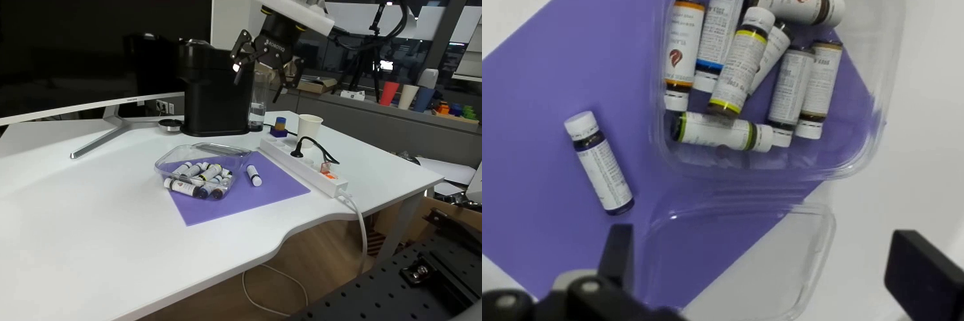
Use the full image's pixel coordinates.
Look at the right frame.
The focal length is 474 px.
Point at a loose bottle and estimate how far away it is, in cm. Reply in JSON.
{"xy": [602, 168], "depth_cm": 34.0}
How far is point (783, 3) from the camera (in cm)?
34.4
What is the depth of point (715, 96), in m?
0.335
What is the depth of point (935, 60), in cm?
43.2
